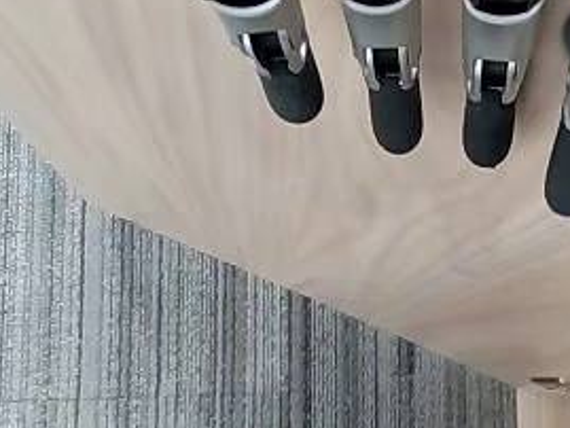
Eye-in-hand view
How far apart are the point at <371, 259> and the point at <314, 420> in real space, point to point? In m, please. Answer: 0.314 m
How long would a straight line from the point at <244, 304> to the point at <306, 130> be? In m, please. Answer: 0.441 m
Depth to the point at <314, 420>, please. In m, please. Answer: 0.607 m
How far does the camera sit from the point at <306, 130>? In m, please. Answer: 0.204 m
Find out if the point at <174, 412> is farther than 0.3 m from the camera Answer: yes
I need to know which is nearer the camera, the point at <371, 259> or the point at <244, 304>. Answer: the point at <371, 259>
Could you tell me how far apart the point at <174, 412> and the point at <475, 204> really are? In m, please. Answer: 0.464 m
